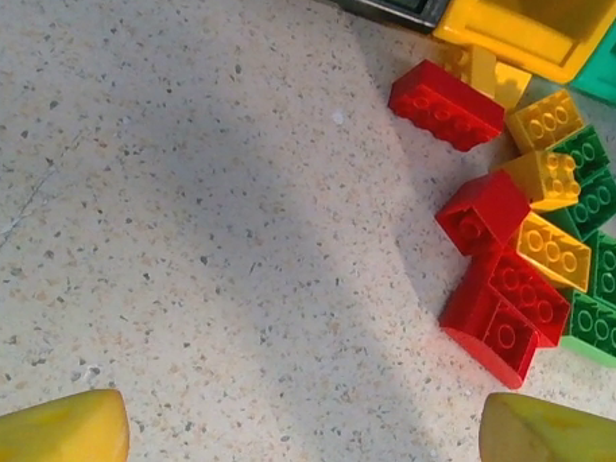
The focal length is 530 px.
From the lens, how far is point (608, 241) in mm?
361

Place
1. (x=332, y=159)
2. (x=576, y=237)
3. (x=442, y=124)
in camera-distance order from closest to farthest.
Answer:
(x=332, y=159) → (x=442, y=124) → (x=576, y=237)

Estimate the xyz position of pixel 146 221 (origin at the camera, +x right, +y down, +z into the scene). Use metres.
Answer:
(-0.074, -0.004, 0.239)

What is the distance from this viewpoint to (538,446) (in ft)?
0.239

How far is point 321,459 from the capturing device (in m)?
0.255

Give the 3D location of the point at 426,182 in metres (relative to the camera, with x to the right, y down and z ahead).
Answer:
(0.073, -0.030, 0.324)

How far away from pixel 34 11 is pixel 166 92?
2.67 inches

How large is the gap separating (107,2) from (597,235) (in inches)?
13.05

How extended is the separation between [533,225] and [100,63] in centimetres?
27.0

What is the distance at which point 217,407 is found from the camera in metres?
0.237

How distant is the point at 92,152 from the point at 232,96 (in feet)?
0.257

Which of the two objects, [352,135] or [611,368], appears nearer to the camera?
[352,135]

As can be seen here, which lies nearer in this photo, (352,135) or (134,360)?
(134,360)

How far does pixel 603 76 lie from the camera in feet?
1.213

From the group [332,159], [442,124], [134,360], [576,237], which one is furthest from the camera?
[576,237]

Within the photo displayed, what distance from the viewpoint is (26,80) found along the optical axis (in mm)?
227

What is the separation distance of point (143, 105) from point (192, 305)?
98 millimetres

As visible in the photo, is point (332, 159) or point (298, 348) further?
point (332, 159)

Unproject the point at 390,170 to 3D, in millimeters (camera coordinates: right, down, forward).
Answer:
(49, -36, 313)

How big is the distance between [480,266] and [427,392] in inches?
3.15

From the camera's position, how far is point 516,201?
1.021 feet

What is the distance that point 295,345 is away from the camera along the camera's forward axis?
0.261 m

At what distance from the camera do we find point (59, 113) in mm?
231
